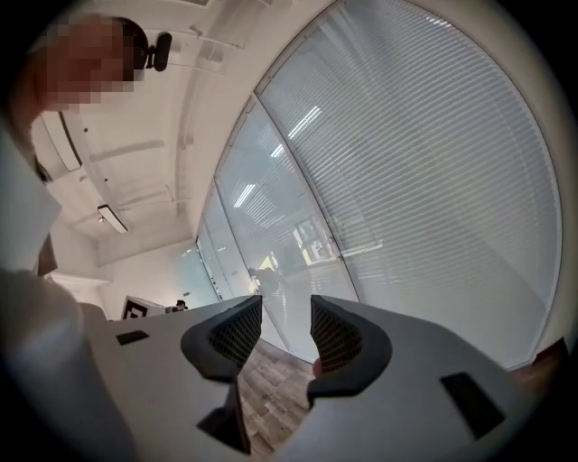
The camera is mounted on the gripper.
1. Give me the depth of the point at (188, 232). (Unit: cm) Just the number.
379.4
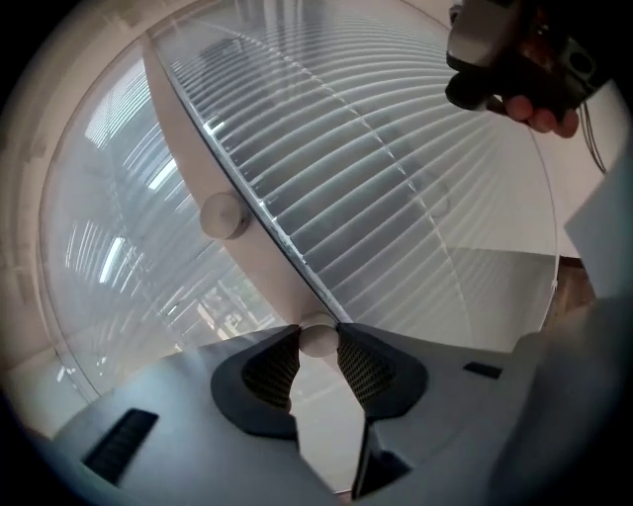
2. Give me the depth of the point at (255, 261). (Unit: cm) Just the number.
10.0
